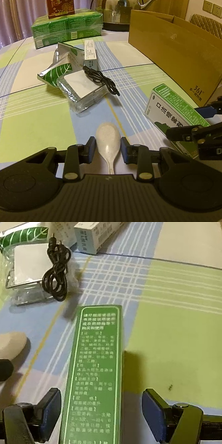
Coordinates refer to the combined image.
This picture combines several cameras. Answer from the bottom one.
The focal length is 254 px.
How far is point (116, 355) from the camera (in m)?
0.138
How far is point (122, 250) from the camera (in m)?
0.311
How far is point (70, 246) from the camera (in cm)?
32.3
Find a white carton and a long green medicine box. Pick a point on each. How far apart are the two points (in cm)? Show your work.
White carton: pixel (105, 222), depth ~ 30.3 cm
Long green medicine box: pixel (95, 383), depth ~ 12.6 cm
Gap in the image plane ~ 16.8 cm
Depth gap = 30.3 - 12.6 = 17.7 cm
Distance = sqrt(gap in the image plane**2 + depth gap**2) = sqrt(16.8**2 + 17.7**2) = 24.4 cm
